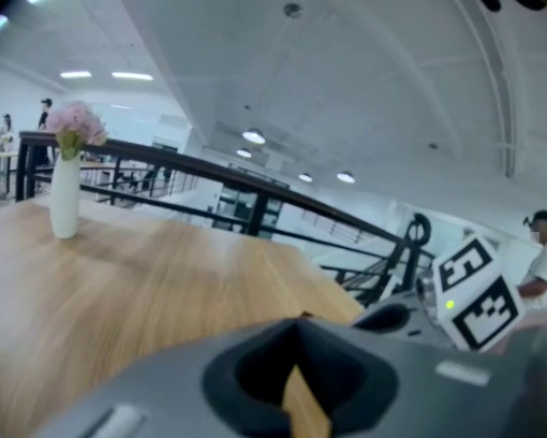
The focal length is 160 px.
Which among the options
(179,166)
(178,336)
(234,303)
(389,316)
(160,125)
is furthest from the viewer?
(160,125)

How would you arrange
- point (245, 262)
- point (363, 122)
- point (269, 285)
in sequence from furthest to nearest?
point (363, 122), point (245, 262), point (269, 285)

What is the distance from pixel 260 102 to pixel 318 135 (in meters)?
1.912

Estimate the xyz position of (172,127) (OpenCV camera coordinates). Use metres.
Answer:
(-2.958, -2.689, 4.117)

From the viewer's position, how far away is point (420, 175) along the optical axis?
3.485 meters

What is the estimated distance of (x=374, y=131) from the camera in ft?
11.116

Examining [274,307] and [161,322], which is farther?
[274,307]

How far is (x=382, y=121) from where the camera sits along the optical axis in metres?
2.964

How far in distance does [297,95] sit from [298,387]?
435.5 cm

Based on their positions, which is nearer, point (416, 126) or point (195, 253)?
point (195, 253)

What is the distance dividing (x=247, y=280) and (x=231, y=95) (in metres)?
4.782

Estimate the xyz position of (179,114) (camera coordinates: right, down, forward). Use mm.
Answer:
(-2638, -2931, 3905)

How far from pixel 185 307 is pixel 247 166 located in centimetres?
717.7

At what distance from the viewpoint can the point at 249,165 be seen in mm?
6946

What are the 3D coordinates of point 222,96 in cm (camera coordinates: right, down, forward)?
(-137.9, -321.0, 371.8)

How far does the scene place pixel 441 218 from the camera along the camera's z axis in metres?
3.241

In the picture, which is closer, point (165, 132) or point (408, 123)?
point (408, 123)

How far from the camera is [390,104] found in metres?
2.413

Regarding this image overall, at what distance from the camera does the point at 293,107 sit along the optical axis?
3.711m

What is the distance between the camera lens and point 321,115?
3.665 m

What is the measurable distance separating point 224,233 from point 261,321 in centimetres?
44.2

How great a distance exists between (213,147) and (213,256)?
6.832 m

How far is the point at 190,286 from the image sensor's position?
28.1cm
